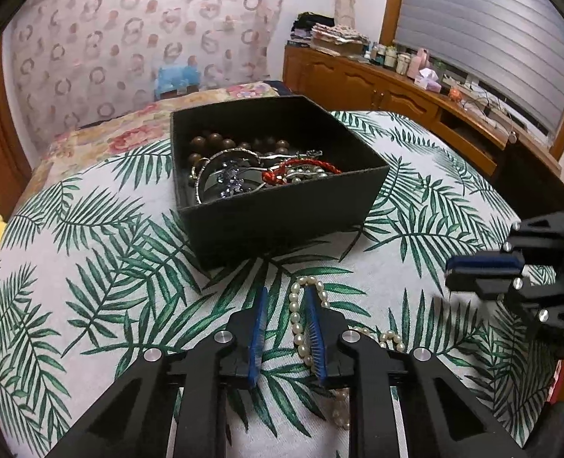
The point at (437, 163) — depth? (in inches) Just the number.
10.5
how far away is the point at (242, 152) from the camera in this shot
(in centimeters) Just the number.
17.0
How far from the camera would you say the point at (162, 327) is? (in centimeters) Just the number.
11.5
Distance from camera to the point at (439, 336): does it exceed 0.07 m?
Yep
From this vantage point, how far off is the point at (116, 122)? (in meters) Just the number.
0.910
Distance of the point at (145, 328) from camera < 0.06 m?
Nope
